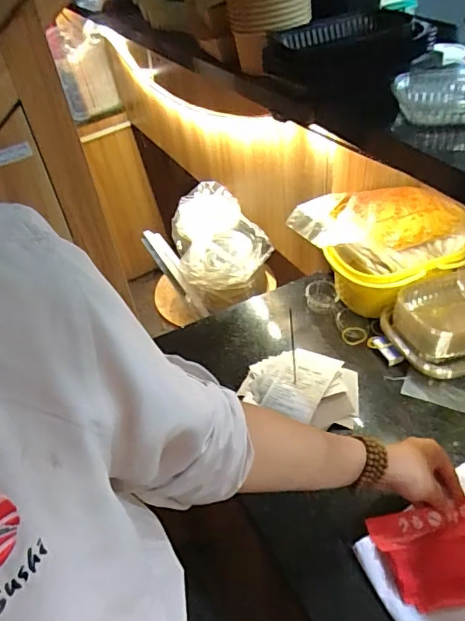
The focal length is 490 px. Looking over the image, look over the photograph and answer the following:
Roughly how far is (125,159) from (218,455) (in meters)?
1.552

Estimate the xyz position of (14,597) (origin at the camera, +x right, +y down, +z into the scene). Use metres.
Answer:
(-0.086, 0.114, 0.195)

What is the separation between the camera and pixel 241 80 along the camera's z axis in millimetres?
842

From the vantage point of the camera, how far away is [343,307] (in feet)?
2.830

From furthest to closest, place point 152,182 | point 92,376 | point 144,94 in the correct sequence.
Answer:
point 152,182 > point 144,94 > point 92,376

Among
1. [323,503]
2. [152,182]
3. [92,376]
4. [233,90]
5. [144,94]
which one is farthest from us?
[152,182]

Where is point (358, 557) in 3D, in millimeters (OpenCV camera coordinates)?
(145, 283, 567)

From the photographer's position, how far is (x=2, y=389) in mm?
200

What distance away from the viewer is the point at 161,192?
203.2 cm

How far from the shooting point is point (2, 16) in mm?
505

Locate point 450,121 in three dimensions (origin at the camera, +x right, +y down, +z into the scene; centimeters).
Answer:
(28.7, -24.9, 65.1)

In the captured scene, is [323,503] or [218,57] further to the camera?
[218,57]

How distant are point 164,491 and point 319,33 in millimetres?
710

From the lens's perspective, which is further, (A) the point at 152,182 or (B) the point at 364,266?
(A) the point at 152,182

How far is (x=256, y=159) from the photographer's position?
1023 mm

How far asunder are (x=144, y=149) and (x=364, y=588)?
1.540 meters

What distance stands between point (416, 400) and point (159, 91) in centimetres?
101.0

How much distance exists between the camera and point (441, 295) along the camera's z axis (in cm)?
82.4

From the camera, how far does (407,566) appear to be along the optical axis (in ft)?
1.812

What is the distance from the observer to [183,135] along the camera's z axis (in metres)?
1.293

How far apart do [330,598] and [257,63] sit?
79.4 centimetres

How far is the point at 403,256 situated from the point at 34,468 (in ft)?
2.380
